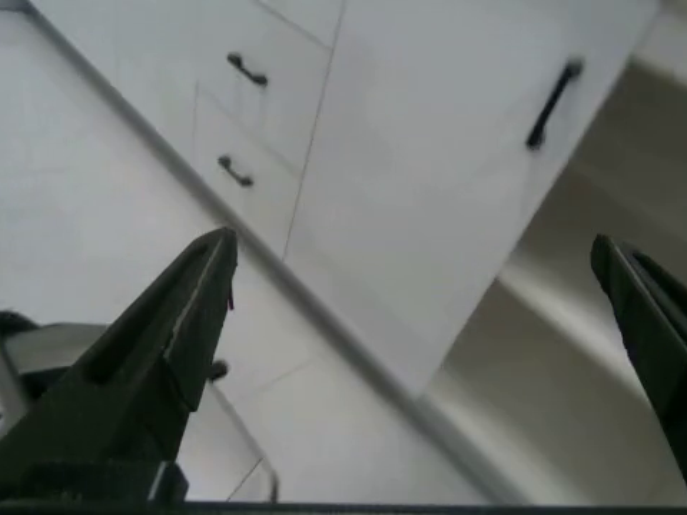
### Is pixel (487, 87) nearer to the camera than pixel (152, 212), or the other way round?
pixel (487, 87)

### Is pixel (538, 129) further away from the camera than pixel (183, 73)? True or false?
false

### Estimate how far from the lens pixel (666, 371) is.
8.6 cm

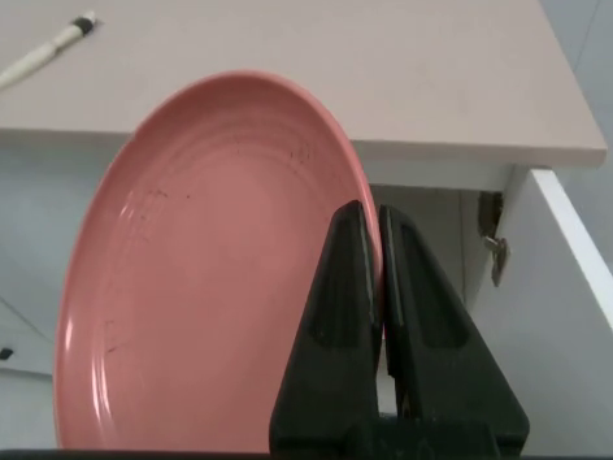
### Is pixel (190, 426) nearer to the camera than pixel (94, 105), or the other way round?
pixel (190, 426)

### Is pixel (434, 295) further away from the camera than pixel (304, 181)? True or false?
false

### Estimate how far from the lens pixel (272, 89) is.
14.7 cm

